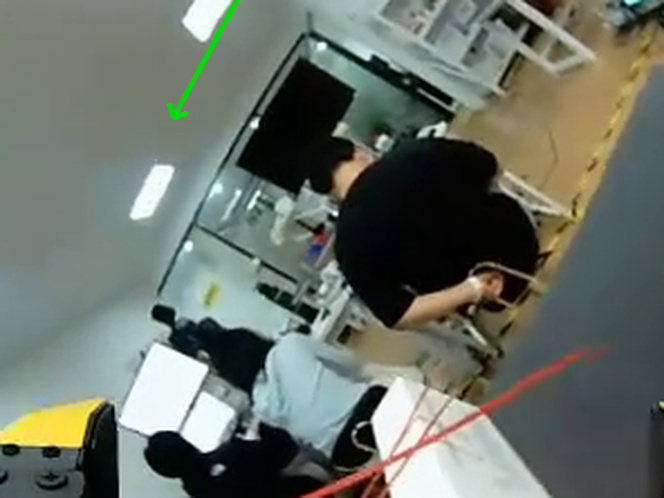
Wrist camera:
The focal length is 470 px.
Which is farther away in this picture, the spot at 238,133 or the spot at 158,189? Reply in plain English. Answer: I'd go with the spot at 238,133.
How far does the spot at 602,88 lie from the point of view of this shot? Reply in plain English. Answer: I'd estimate 221 cm.
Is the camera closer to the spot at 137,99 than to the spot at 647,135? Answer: No
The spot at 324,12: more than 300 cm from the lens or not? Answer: Yes
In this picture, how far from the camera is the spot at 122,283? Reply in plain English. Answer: It's roughly 540 cm from the lens.
